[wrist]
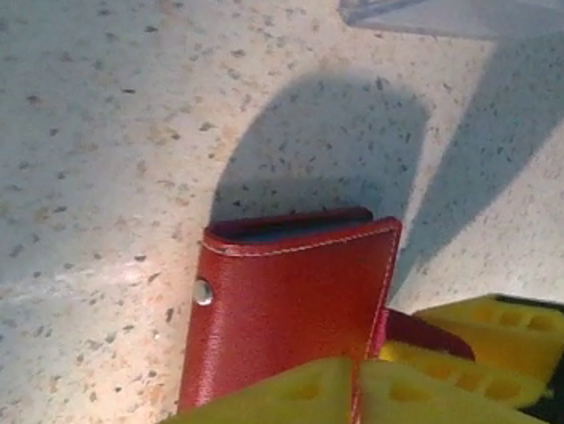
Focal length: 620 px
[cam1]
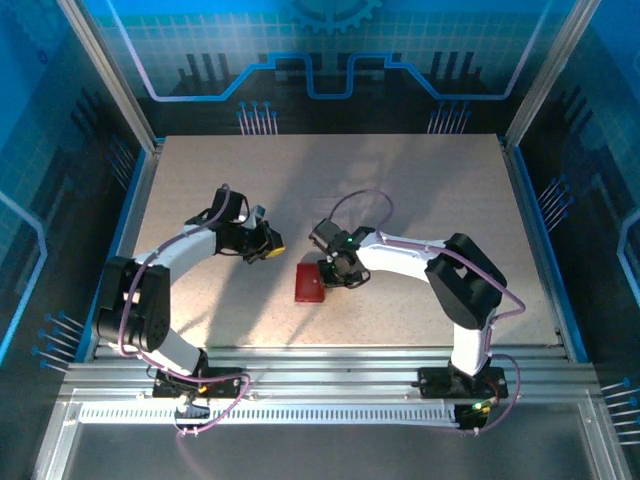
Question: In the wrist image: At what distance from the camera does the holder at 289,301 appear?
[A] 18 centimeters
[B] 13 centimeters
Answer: [A] 18 centimeters

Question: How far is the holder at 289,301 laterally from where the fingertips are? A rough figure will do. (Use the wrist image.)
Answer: 2 centimeters left

